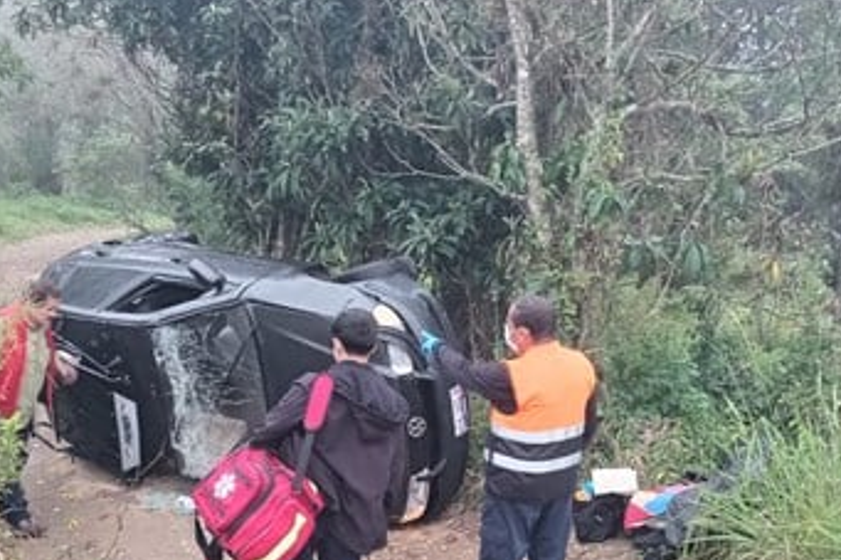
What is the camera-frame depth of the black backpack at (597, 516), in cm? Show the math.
Edges: (573, 519), (624, 519)
Real size across the view ~ 27.6 cm
Apparent size = 624 - 573 = 51 px
Focal length ~ 1220 px
Distance = focal length * real size / apparent size = 1220 * 27.6 / 51 = 660.2 cm
